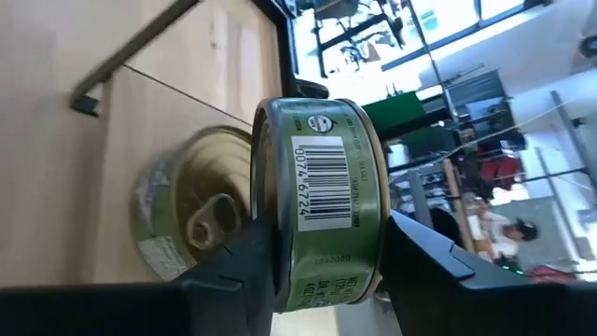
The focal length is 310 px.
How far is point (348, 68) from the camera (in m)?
3.241
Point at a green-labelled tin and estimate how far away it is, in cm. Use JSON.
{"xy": [318, 166], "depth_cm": 9.1}
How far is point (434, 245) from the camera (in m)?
0.076
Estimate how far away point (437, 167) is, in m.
3.013
